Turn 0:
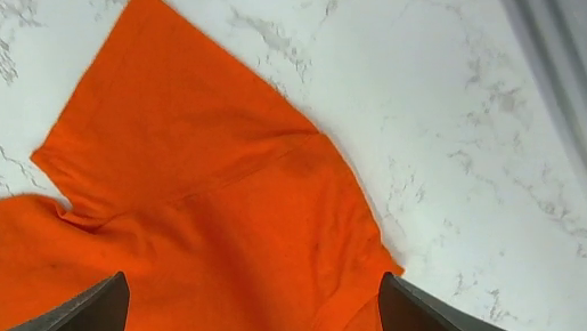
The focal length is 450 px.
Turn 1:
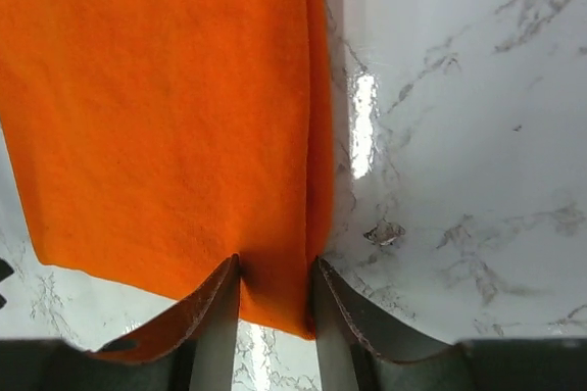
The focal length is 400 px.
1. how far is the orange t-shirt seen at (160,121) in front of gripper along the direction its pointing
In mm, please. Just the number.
51
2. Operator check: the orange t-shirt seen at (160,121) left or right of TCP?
left
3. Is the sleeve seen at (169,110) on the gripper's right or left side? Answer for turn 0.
left
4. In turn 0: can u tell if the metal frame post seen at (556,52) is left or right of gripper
right
